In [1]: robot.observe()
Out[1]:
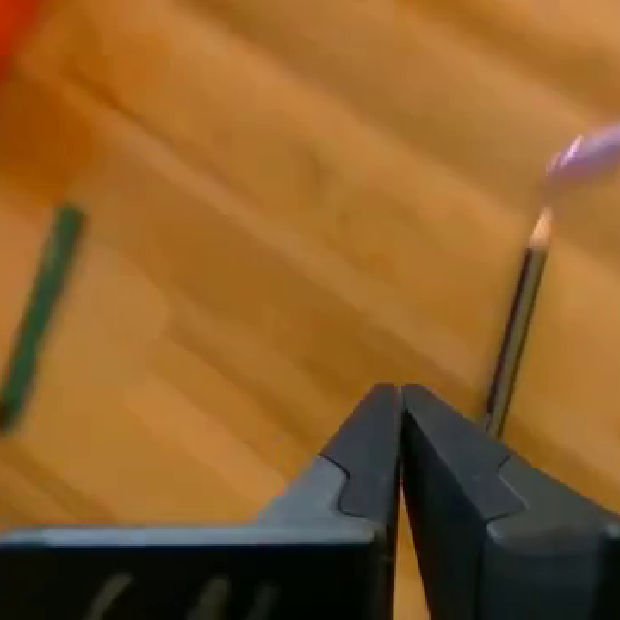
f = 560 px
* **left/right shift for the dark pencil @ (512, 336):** Right: 4.4 centimetres.
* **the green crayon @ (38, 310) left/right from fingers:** Left: 12.9 centimetres.
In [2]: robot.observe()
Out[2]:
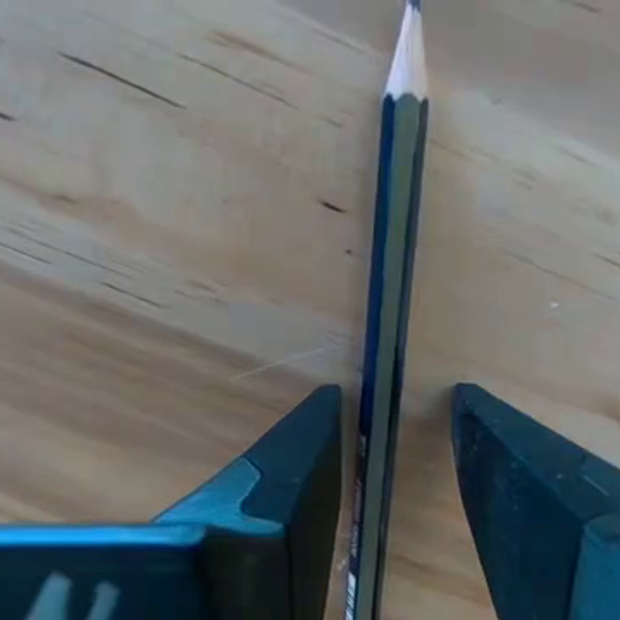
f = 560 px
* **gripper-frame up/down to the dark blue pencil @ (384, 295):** Up: 2.4 centimetres.
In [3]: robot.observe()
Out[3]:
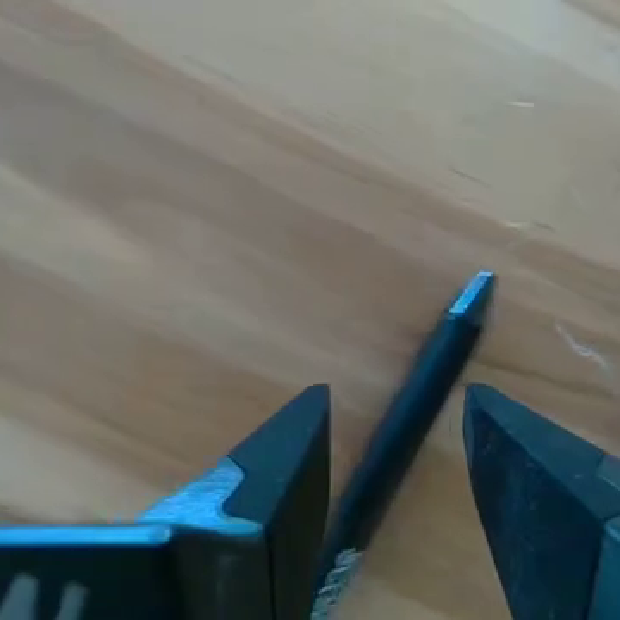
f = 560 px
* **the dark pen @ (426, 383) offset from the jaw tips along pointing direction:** 0.5 centimetres.
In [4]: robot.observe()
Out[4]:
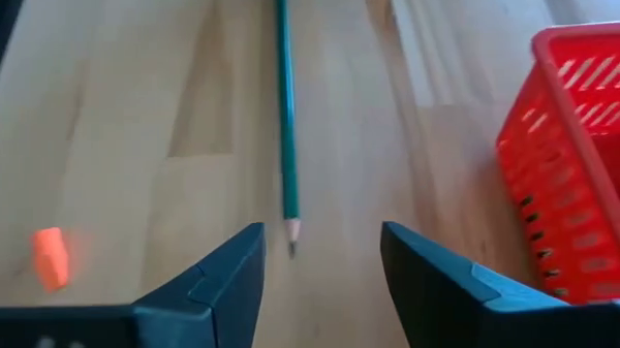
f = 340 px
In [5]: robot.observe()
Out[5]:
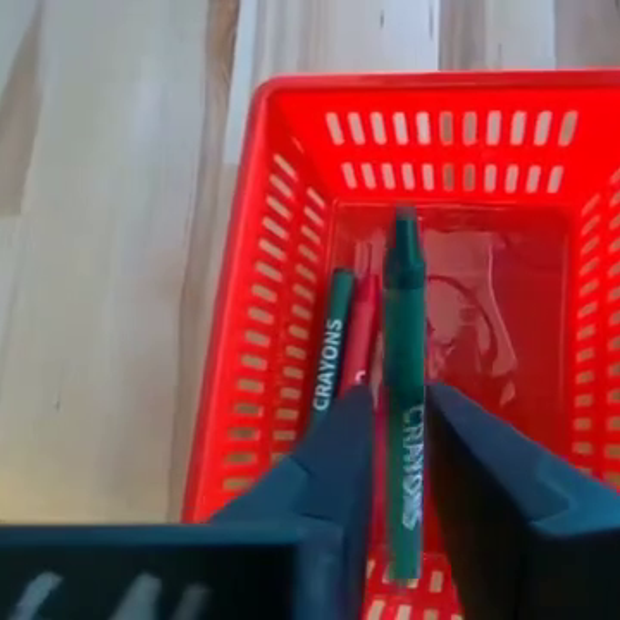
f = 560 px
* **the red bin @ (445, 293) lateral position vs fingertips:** Right: 2.2 centimetres.
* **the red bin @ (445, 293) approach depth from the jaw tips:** 8.8 centimetres.
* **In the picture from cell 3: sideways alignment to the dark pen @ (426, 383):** Right: 0.4 centimetres.
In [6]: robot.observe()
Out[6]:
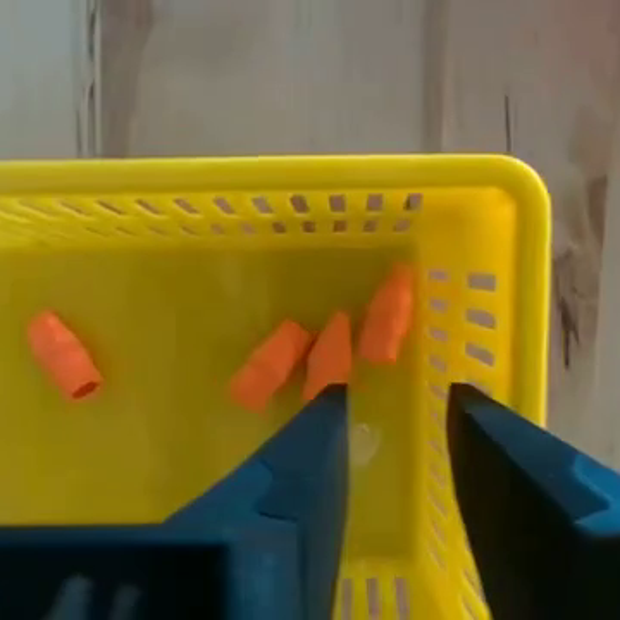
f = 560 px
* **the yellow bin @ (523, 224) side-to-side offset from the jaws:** Right: 1.7 centimetres.
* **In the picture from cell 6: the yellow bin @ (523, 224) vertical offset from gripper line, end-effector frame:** Up: 3.7 centimetres.
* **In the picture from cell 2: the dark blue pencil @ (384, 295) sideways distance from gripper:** Left: 0.5 centimetres.
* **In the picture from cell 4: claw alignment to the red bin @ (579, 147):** Right: 7.1 centimetres, up: 3.0 centimetres.
